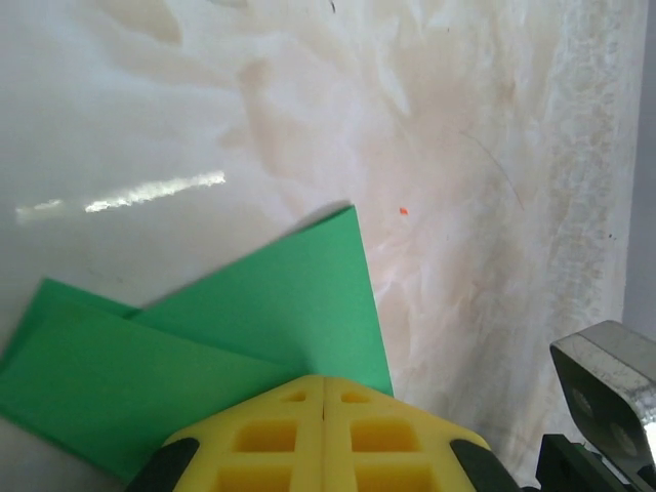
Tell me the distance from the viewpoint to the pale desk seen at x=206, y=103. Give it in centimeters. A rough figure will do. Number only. 7
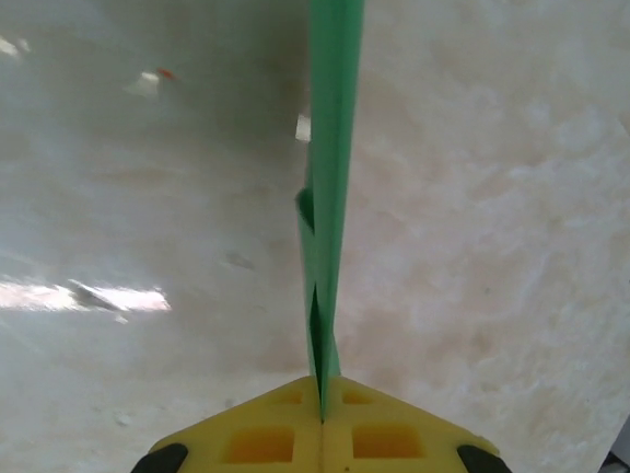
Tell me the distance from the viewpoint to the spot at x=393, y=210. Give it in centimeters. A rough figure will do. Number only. 20
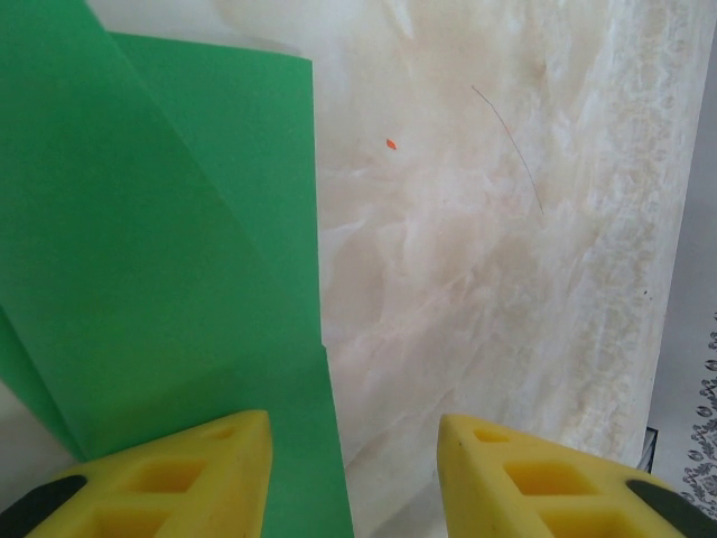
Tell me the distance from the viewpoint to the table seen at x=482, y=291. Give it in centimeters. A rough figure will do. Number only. 16
